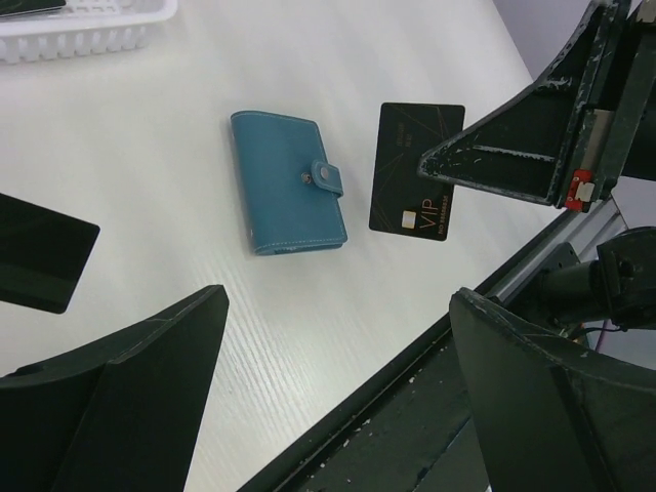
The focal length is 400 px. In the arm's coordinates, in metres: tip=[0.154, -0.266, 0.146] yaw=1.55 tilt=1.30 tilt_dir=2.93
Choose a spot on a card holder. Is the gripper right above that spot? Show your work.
Card holder: at (292, 187)
Going straight down, the gripper lands at: (222, 341)
Gap right in the picture ≈ 0.034 m
Gap up in the picture ≈ 0.111 m
Picture right, in the arm's axes = (cos(yaw), sin(yaw)) = (cos(1.55), sin(1.55)) = (0.021, 1.000)
Picture up, in the arm's axes = (-sin(yaw), cos(yaw)) = (-1.000, 0.021)
Move = gap right × picture right + gap up × picture up = 0.034 × (0.021, 1.000) + 0.111 × (-1.000, 0.021) = (-0.110, 0.036) m
New position = tip + move = (0.154, -0.266) + (-0.110, 0.036) = (0.044, -0.230) m
Length of the move = √((-0.110)² + 0.036²) = 0.116 m
Lined up (within 0.02 m)? 0.116 ≥ 0.02, so no
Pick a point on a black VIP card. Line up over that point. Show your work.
Black VIP card: at (411, 205)
Going straight down, the gripper lands at: (222, 341)
Gap right in the picture ≈ 0.092 m
Gap up in the picture ≈ 0.085 m
Picture right, in the arm's axes = (cos(yaw), sin(yaw)) = (cos(1.55), sin(1.55)) = (0.021, 1.000)
Picture up, in the arm's axes = (-sin(yaw), cos(yaw)) = (-1.000, 0.021)
Move = gap right × picture right + gap up × picture up = 0.092 × (0.021, 1.000) + 0.085 × (-1.000, 0.021) = (-0.083, 0.094) m
New position = tip + move = (0.154, -0.266) + (-0.083, 0.094) = (0.071, -0.172) m
Length of the move = √((-0.083)² + 0.094²) = 0.125 m
Lined up already (within 0.02 m)? 0.125 ≥ 0.02, so no
